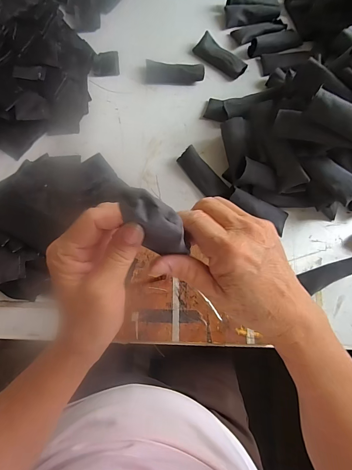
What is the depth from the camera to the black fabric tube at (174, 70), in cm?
51.9
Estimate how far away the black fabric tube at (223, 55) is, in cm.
53.1
